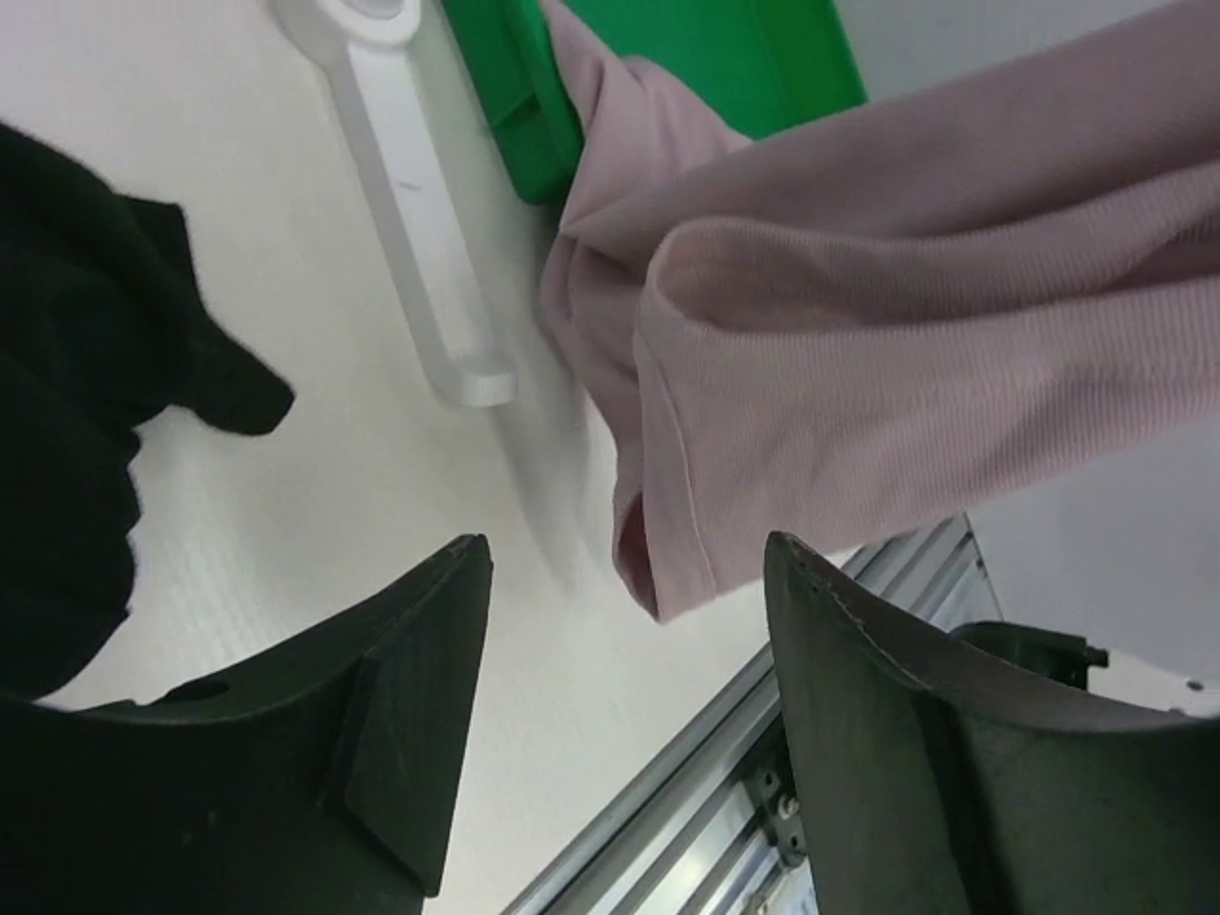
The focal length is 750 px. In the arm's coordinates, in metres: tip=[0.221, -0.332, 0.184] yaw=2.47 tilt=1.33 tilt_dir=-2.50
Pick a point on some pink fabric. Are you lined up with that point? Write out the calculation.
Pink fabric: at (862, 323)
Where the gripper would land if lowered straight down: (290, 630)
Offset right in the picture ≈ 0.086 m
Offset up in the picture ≈ 0.083 m
Picture right, in the arm's axes = (cos(yaw), sin(yaw)) = (cos(2.47), sin(2.47)) = (-0.783, 0.622)
Picture up, in the arm's axes = (-sin(yaw), cos(yaw)) = (-0.622, -0.783)
Move = offset right × picture right + offset up × picture up = 0.086 × (-0.783, 0.622) + 0.083 × (-0.622, -0.783) = (-0.119, -0.011) m
Goal = tip + move = (0.221, -0.332) + (-0.119, -0.011) = (0.102, -0.343) m
Length of the move = √((-0.119)² + (-0.011)²) = 0.120 m
Lined up (within 0.02 m)? 0.120 ≥ 0.02, so no
